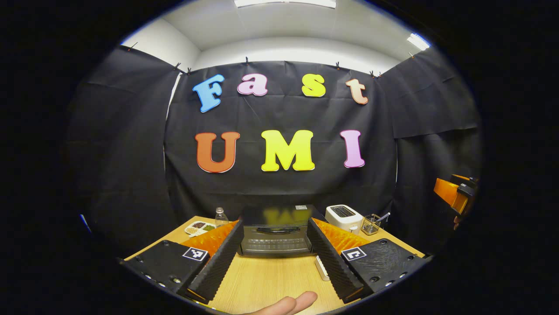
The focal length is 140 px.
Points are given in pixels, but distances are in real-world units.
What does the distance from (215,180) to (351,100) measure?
1127mm

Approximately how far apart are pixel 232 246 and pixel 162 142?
3.227 feet

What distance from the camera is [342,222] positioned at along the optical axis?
434 mm

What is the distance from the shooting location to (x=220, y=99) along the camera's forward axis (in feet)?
2.772

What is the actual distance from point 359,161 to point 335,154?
0.577 feet

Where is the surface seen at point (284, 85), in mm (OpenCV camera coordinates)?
(46, -611, 874)

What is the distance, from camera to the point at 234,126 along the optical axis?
0.847 m

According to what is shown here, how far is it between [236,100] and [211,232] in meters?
0.955

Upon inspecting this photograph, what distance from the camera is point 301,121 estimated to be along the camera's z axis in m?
0.874

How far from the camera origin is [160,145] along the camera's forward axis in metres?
0.683

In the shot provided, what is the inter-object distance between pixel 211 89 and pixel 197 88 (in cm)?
13.5

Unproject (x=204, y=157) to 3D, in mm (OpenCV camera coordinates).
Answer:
(-470, -19, 812)

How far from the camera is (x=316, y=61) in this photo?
0.910 meters

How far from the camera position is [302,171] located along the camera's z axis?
84.6cm

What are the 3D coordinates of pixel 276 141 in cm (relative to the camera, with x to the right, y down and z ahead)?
(-0.6, -12.9, 85.5)

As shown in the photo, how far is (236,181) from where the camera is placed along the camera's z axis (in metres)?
0.819

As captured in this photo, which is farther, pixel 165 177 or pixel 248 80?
pixel 248 80

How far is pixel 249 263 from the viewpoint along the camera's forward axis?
1.200ft

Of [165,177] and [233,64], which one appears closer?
[165,177]

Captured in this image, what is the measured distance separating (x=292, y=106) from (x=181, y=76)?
101.5cm
